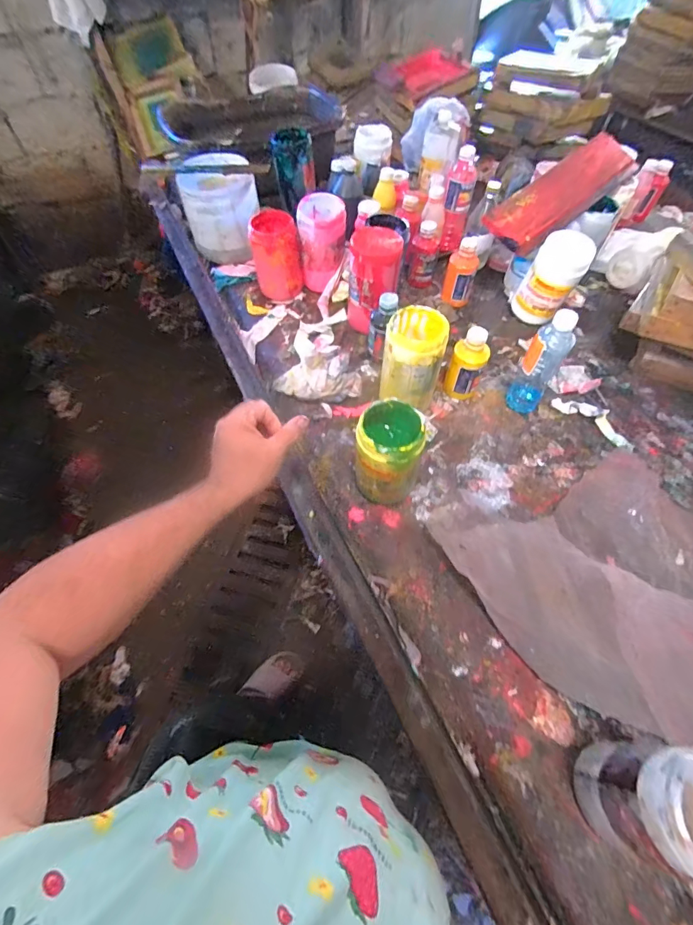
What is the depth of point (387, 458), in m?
0.551
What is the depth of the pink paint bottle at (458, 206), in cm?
92.0
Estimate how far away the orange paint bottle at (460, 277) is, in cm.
84.2
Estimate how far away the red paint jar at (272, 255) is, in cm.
86.6
